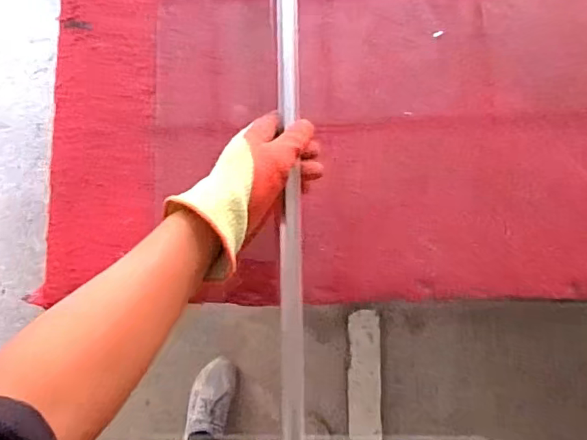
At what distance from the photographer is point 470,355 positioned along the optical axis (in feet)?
5.16

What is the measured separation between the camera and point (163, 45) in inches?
25.28

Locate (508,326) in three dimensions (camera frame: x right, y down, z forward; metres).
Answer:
(0.608, 0.301, 1.606)

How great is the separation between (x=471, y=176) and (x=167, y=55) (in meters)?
0.41

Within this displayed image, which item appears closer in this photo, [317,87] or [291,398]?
[291,398]

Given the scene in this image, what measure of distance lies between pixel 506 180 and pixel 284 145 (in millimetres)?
316

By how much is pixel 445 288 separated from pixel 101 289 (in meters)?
0.42

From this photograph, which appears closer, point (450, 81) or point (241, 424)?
point (450, 81)

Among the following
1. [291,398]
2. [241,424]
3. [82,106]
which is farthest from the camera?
[241,424]

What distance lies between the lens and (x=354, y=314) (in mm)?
1471

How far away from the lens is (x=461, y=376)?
157.8 centimetres

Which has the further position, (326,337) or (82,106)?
(326,337)

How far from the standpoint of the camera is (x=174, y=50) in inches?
25.27

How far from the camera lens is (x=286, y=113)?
1.857 feet

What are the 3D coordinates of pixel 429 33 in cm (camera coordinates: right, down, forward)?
(17.4, -24.6, 67.9)

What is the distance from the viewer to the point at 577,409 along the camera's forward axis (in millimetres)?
1648

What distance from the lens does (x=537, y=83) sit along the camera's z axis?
2.202 feet

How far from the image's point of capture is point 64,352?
1.164 ft

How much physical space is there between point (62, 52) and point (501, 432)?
156.0 cm

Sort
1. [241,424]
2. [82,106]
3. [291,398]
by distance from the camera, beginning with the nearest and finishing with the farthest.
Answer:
1. [291,398]
2. [82,106]
3. [241,424]

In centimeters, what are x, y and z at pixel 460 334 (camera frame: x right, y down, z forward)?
(46.6, 32.1, 157.0)

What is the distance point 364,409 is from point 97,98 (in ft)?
3.72

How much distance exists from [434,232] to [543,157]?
160mm
